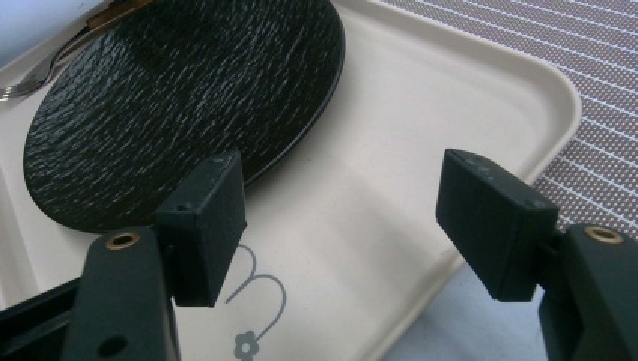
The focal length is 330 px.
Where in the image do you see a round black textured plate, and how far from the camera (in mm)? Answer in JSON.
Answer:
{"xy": [181, 98], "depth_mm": 208}

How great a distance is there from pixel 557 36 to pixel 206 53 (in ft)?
0.701

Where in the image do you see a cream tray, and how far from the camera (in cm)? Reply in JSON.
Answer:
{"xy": [422, 136], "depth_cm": 16.3}

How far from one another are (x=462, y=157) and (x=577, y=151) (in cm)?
8.7

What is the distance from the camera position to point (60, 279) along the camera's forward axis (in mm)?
172

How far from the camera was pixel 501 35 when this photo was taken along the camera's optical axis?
189 millimetres

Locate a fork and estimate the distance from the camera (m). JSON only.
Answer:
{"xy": [30, 78], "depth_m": 0.287}

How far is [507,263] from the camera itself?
7.5 centimetres

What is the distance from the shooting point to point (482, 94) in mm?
167

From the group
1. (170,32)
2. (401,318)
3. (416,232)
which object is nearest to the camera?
(401,318)

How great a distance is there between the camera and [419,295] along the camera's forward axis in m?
0.124

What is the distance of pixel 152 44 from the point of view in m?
0.244

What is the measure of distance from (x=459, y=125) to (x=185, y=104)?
0.159 m

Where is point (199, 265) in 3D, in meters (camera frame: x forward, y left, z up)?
(0.074, 0.027, -0.019)

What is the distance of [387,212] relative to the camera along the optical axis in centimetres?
14.7

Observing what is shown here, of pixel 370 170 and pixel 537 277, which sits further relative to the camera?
pixel 370 170

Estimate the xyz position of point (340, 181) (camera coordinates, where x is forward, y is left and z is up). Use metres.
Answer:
(0.161, -0.011, -0.001)

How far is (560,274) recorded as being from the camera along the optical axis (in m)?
0.068

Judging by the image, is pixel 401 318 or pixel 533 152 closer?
pixel 401 318

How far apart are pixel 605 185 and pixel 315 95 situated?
0.133 meters
